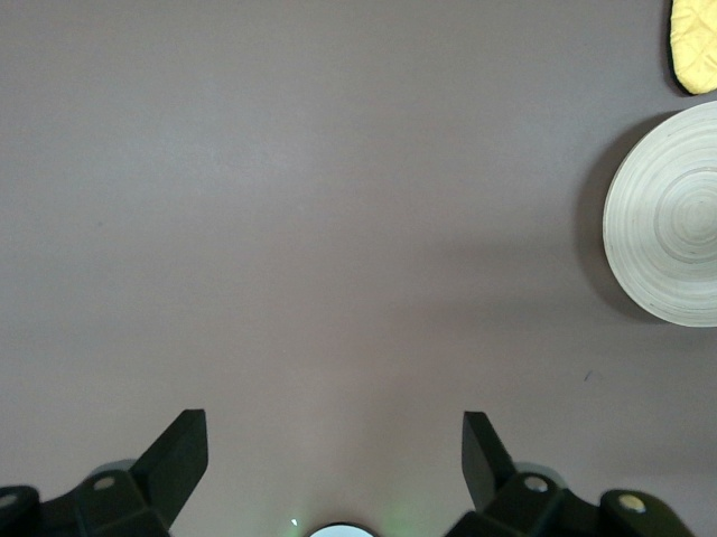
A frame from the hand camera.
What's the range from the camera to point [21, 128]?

23.4 inches

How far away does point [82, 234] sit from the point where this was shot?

24.4 inches

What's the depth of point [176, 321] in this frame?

25.3 inches

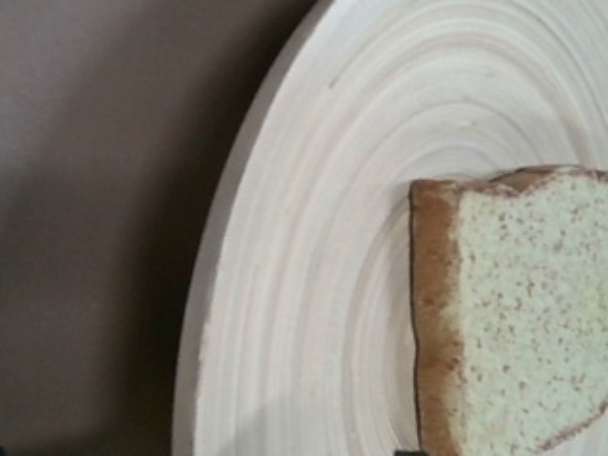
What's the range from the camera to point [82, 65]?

7.1 inches

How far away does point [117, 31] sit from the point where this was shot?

7.4 inches

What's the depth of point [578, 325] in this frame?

12.4 inches

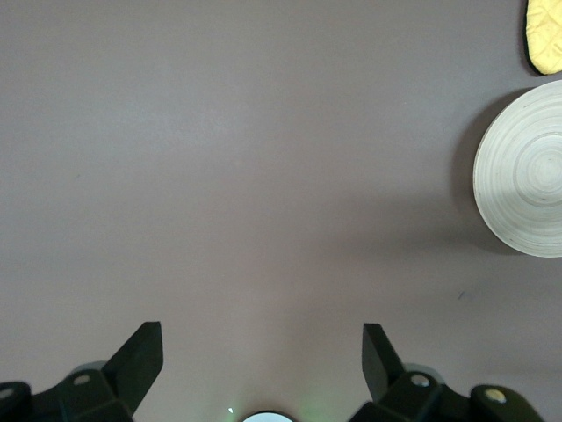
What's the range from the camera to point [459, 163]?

24.1 inches

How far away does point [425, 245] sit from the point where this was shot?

25.1 inches

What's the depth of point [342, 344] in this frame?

26.6 inches

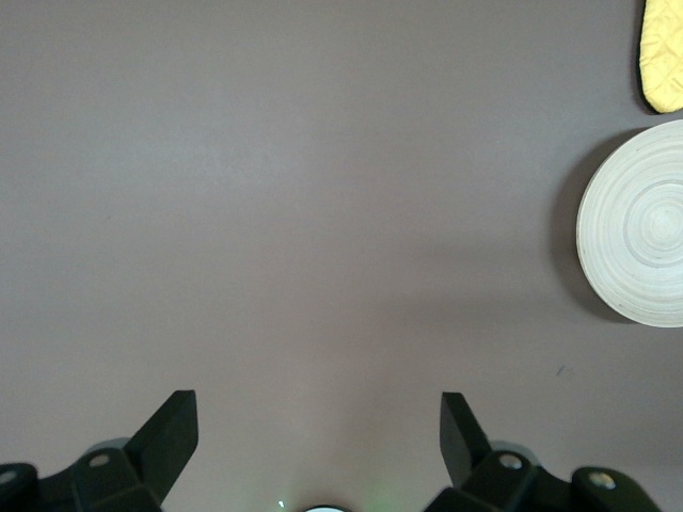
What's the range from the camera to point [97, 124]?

24.1 inches

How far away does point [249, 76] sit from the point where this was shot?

23.6 inches

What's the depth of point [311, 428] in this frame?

26.9 inches

